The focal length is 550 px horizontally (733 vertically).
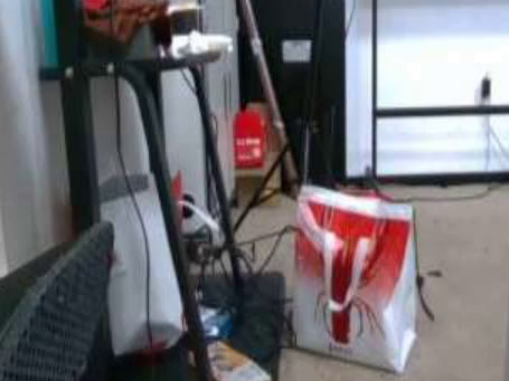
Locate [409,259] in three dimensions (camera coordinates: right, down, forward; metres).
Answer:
(0.376, 0.126, 1.288)

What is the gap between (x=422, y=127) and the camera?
2.870 metres

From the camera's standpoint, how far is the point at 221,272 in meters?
1.695

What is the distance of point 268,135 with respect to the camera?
2749 mm

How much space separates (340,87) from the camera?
9.227 ft

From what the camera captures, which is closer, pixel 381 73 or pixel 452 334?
pixel 452 334

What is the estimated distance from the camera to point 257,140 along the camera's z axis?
252.2cm

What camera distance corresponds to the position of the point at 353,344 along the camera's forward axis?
130.9cm

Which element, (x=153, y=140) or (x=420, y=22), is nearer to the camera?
(x=153, y=140)

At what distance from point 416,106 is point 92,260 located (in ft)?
9.579

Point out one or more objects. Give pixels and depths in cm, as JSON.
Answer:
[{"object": "black wheeled equipment cart", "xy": [197, 373], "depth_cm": 106.2}]

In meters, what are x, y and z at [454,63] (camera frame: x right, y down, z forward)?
(1.051, -0.499, 2.803)

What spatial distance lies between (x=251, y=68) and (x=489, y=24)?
1.243m

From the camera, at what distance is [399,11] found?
2.786 m

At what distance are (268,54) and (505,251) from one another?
1379 mm

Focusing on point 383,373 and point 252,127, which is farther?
point 252,127

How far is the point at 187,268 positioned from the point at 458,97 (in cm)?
222.8

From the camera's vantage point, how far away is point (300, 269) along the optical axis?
1365 millimetres
